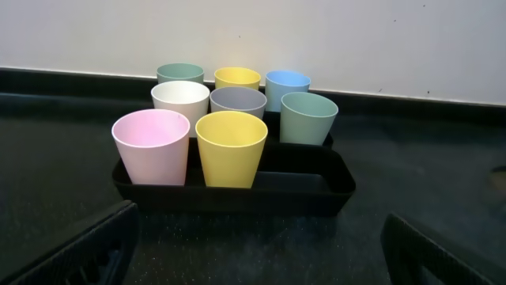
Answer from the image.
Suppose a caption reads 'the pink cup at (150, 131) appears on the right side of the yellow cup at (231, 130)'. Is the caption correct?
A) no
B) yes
A
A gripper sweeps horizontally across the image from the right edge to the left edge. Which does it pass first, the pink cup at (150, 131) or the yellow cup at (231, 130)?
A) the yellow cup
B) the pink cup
A
